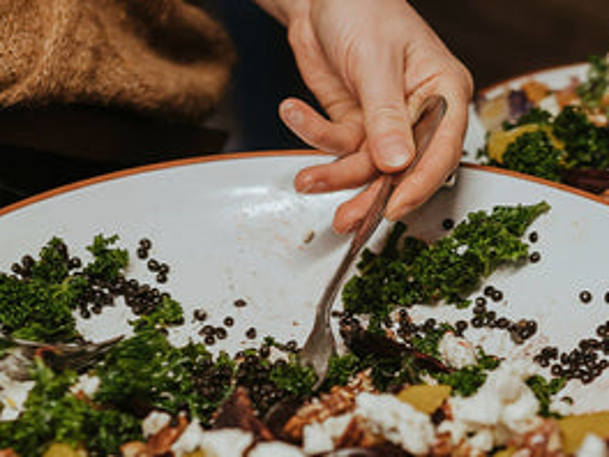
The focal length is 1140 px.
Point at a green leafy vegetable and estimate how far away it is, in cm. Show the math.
Position in the image: (439, 261)
Opposite edges: (342, 301), (547, 208)
Size in the image = √((547 - 342)² + (301 - 208)²) = 225 px
True size ≈ 12.1 cm
Depth = focal length · true size / size in the image = 1140 · 12.1 / 225 = 61.3 cm
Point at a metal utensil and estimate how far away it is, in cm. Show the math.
Position in the image: (363, 234)
Opposite edges: (305, 363), (437, 95)
Size in the image = √((437 - 305)² + (363 - 95)²) = 299 px
True size ≈ 14.9 cm
Depth = focal length · true size / size in the image = 1140 · 14.9 / 299 = 56.8 cm
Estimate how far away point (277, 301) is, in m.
0.625
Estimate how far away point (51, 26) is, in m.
0.655
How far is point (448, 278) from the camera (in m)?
0.606
